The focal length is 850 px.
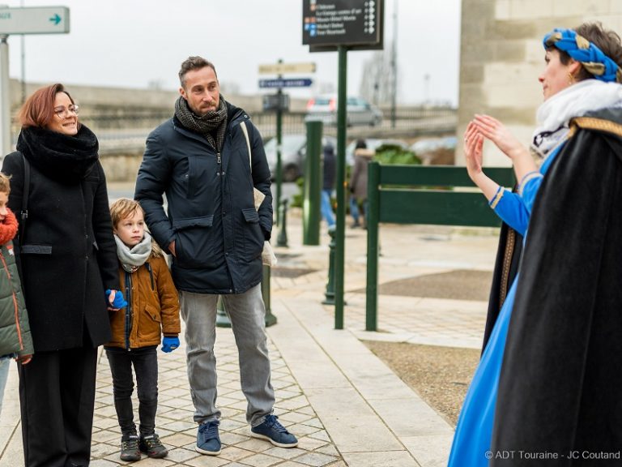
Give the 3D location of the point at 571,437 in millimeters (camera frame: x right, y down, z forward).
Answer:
(800, 625, 2609)

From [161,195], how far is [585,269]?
243 cm

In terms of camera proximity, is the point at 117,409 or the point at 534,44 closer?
the point at 117,409

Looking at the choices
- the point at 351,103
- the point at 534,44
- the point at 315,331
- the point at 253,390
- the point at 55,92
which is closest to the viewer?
the point at 55,92

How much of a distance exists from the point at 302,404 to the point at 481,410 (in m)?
2.22

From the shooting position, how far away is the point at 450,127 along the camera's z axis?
161 feet

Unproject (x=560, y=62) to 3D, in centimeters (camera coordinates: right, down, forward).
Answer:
(82, -56, 281)

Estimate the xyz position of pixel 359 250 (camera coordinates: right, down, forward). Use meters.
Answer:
(0.72, 0.24, 12.52)

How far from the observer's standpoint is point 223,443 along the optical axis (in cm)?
440

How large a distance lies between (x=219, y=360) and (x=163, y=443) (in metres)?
1.75

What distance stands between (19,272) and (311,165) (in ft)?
29.9

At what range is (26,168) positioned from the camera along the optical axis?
3678 millimetres

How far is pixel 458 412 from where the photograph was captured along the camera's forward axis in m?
4.96

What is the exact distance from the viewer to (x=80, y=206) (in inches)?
149

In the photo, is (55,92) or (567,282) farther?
(55,92)

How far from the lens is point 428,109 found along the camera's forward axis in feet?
182

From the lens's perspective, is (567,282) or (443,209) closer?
(567,282)

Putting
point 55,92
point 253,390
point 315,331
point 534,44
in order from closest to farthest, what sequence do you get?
1. point 55,92
2. point 253,390
3. point 315,331
4. point 534,44

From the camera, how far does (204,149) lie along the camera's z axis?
4.20m

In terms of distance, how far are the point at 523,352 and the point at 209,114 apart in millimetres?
2110

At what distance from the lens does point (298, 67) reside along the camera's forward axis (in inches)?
535

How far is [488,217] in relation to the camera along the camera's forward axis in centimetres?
705

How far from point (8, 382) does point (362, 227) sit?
10383 mm
